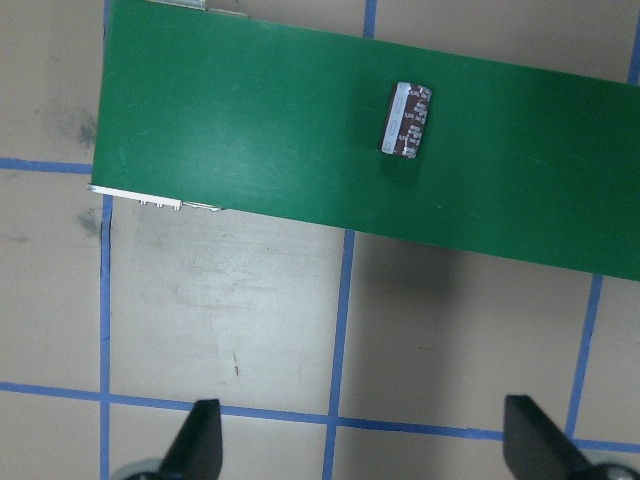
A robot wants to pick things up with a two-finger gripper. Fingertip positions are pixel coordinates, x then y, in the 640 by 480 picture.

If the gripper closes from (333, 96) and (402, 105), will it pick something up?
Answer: No

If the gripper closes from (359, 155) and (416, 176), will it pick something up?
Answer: No

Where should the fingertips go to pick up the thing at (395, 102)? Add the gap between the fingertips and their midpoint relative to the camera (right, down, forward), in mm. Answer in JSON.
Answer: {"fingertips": [[370, 114], [435, 129]], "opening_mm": 52, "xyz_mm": [62, -92, 363]}

